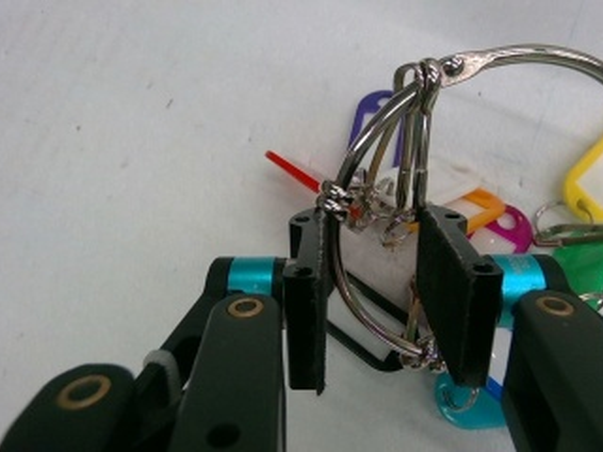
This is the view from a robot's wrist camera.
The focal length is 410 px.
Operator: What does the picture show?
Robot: It shows a robot gripper around part of a large metal ring with clips and colourful plastic tags.
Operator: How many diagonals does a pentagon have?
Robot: A pentagon has five diagonals.
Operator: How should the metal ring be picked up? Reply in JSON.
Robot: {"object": "metal ring", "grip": "pinch the ring's metal band firmly", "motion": "lift slowly", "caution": "let the attached clips and tags hang freely without snagging"}
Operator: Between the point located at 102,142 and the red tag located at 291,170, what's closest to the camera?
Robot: the red tag
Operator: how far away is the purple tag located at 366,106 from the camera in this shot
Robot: 6.6 inches
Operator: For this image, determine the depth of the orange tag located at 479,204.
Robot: 5.8 inches
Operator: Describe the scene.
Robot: A black two-fingered gripper with teal bands reaches toward a large metal ring on a pale surface. Metal clips hang from the ring, and colourful plastic tags lie around it. The left side of the surface is mostly empty.
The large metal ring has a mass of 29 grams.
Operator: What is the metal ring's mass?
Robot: The metal ring has a mass of 29 grams.
